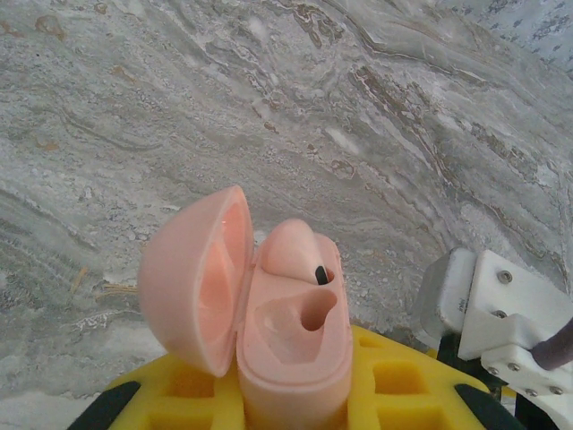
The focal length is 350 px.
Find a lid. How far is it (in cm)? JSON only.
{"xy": [195, 262], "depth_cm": 5.6}
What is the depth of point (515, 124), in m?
0.442
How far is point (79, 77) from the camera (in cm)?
19.4
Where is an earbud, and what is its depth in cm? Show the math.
Pixel: (291, 255)
Edges: (260, 252), (319, 252)
Size in the image = 319 − 260 = 59 px
Actual size ≈ 1.3 cm
Distance from the camera = focal length × actual size / size in the image = 350 × 1.3 / 59 = 7.7 cm
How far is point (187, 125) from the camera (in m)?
0.217
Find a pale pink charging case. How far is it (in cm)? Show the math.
Pixel: (208, 293)
Edges: (167, 222), (349, 385)
Size in the image = √((349 − 167)² + (385 − 222)²) = 244 px
Actual size ≈ 4.3 cm
Distance from the camera = focal length × actual size / size in the image = 350 × 4.3 / 244 = 6.2 cm
